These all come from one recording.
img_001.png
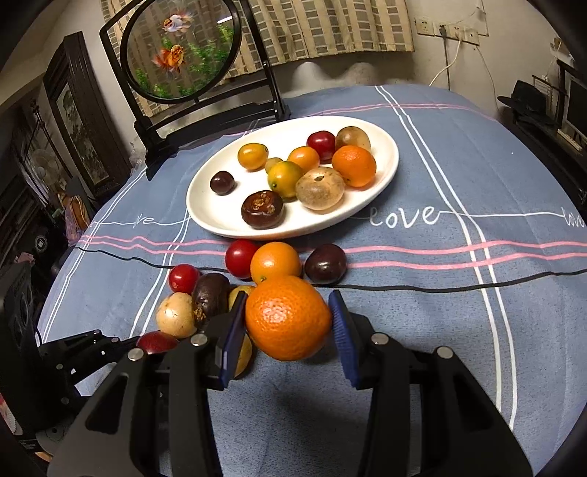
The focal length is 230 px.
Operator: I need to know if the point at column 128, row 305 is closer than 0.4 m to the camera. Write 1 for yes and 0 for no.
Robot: 1
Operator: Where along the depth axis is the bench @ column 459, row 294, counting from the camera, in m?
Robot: 0.122
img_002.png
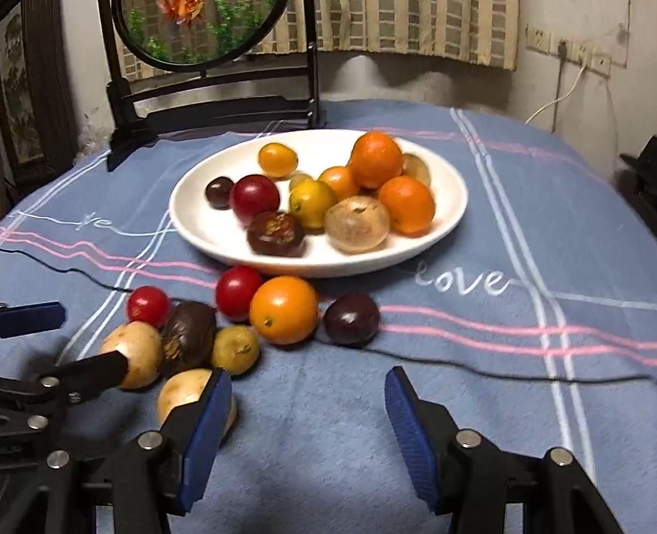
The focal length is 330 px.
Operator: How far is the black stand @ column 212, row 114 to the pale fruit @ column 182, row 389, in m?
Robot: 0.464
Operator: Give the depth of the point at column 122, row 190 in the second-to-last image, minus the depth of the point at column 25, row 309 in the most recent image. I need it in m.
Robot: 0.307
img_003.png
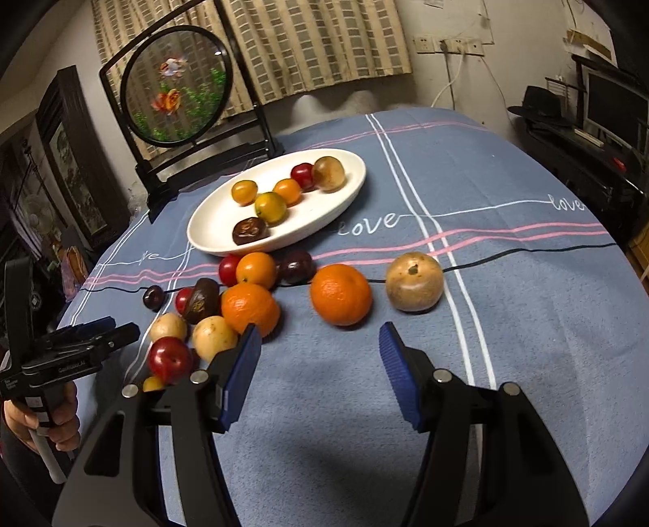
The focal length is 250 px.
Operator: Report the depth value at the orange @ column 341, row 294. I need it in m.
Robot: 0.158
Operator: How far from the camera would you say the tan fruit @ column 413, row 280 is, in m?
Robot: 0.156
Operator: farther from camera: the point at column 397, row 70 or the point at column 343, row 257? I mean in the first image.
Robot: point at column 397, row 70
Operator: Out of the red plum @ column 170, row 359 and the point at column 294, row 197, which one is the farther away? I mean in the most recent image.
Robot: point at column 294, row 197
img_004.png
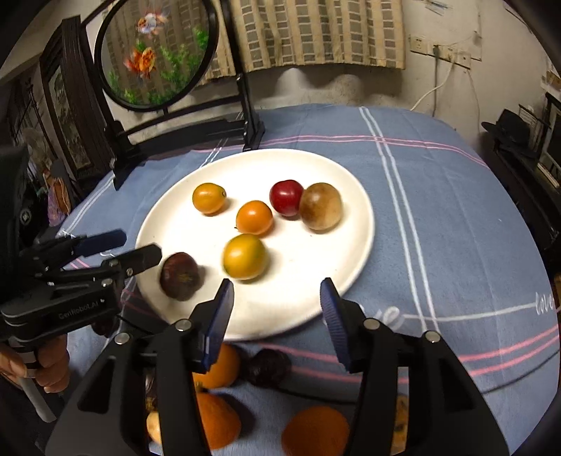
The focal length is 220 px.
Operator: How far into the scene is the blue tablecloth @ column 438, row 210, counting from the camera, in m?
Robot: 0.194
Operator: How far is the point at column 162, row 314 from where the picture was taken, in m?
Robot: 0.144
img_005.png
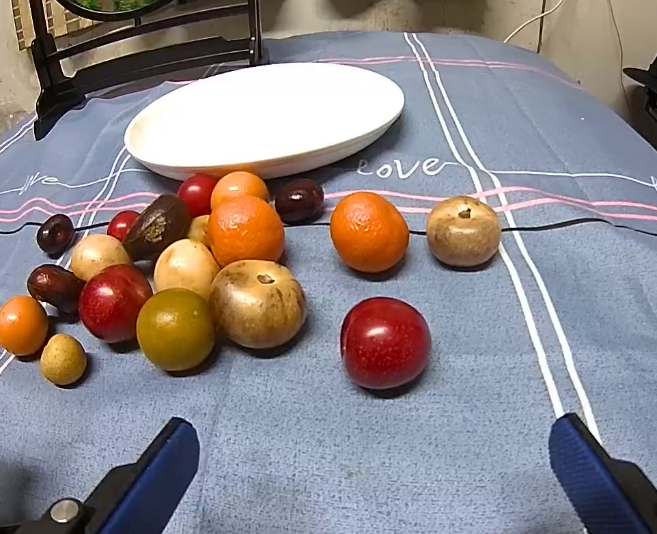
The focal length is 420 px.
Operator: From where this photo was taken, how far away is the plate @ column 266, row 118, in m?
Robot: 0.393
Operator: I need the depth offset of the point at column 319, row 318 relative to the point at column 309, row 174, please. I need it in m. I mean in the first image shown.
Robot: -0.106
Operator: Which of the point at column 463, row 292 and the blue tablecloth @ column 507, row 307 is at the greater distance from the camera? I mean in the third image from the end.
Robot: point at column 463, row 292
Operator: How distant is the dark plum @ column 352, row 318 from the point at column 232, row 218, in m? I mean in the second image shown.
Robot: 0.157
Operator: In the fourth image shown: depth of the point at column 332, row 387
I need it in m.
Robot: 0.119
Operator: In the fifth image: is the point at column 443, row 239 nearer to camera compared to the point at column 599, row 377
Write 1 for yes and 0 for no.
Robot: 0
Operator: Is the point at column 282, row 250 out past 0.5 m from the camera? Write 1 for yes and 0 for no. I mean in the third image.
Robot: 0
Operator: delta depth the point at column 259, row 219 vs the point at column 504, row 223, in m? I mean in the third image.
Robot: 0.090
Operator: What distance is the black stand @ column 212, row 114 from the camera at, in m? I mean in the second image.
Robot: 0.464
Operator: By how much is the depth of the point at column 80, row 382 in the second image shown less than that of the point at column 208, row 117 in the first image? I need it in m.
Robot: 0.317
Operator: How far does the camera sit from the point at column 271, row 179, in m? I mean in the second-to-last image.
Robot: 0.277
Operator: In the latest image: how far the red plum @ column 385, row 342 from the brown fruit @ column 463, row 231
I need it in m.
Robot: 0.088
